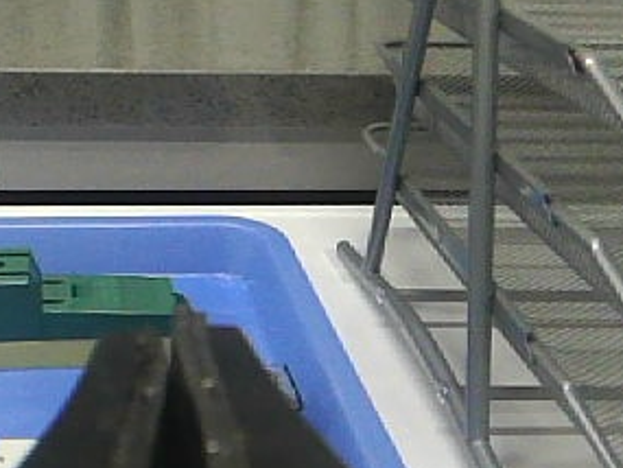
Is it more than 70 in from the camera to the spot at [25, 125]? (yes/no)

No

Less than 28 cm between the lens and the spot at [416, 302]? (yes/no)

No

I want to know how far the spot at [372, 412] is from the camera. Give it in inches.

Close to 18.2 in.

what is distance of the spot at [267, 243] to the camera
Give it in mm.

The camera is 613 mm from the spot at [267, 243].

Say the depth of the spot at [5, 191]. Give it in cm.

71.4 cm, roughly.

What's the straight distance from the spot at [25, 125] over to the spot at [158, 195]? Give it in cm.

The distance is about 10.5 cm.

